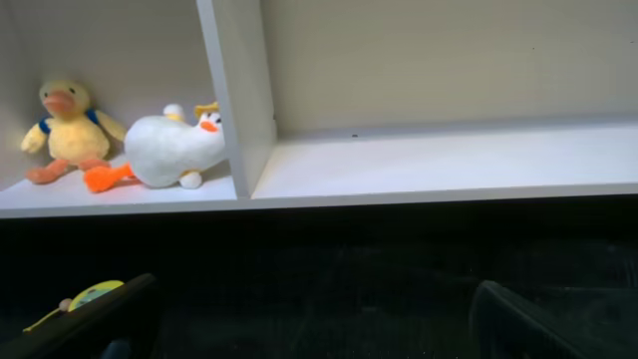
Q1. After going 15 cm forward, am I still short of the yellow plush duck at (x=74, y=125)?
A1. yes

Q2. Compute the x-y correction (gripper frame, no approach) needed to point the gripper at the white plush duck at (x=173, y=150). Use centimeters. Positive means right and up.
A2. [-14.9, -5.3]

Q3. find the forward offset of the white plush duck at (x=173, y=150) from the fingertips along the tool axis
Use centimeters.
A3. 22.8

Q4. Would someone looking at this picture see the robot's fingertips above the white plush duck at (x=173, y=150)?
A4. no

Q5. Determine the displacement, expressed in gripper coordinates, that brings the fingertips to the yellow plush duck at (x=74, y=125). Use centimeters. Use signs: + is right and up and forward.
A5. [-31.2, -5.6, 31.4]

